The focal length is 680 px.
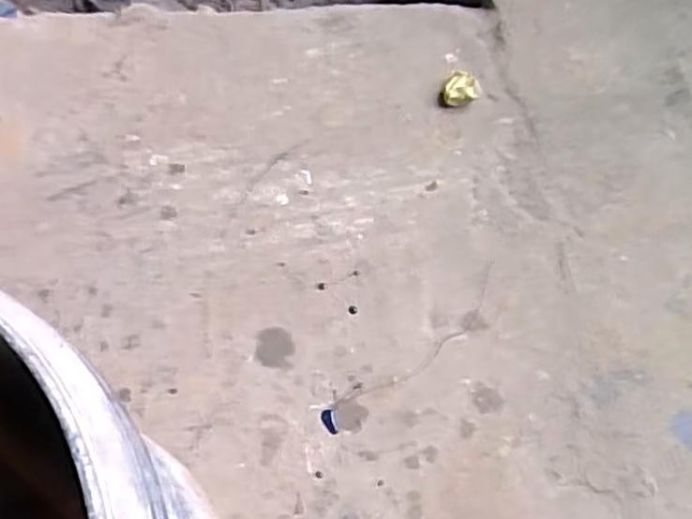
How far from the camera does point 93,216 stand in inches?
27.21

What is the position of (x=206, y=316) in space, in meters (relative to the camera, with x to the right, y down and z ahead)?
(-0.132, 0.054, 0.642)

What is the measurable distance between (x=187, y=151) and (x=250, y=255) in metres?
0.145

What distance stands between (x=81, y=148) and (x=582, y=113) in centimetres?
54.1

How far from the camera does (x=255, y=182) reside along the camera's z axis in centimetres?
70.6

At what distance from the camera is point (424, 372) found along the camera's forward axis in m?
0.620

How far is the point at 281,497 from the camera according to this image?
22.65 inches

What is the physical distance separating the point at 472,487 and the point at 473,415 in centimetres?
6.2

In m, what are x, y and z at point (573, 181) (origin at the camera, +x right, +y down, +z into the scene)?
(0.236, -0.081, 0.701)

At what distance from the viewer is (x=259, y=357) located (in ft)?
2.054

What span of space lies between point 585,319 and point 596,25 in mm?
355

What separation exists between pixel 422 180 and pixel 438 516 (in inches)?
12.88

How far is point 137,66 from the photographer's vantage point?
777 mm

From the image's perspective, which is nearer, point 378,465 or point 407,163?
point 378,465

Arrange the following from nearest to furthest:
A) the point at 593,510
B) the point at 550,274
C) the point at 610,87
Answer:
1. the point at 593,510
2. the point at 550,274
3. the point at 610,87

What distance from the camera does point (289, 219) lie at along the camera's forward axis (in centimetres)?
68.7

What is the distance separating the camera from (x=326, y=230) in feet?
2.238

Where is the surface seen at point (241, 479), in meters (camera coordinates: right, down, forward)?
(-0.090, 0.189, 0.583)

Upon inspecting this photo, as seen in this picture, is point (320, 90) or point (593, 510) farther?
point (320, 90)

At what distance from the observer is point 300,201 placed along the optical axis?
69.6 cm

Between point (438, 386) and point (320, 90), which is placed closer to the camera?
point (438, 386)

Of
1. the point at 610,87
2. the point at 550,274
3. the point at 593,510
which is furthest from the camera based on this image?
the point at 610,87

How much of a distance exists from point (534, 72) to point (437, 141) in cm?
13.8
